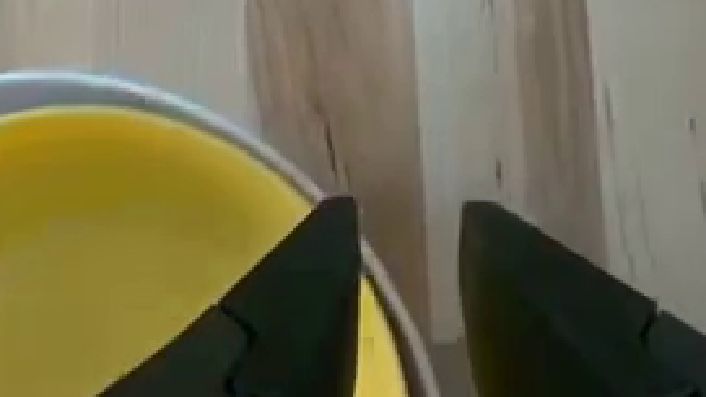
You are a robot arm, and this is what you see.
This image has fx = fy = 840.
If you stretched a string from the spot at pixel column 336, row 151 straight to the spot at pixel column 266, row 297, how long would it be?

138 millimetres

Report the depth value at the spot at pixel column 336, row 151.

214 millimetres

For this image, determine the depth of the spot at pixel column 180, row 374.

65 millimetres

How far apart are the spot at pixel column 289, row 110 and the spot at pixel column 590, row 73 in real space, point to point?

77 millimetres

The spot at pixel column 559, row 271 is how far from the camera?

84 millimetres

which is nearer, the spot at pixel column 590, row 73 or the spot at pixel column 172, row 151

the spot at pixel column 172, row 151

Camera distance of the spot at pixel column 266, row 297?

78 millimetres

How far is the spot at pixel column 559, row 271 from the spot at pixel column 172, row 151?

96 millimetres

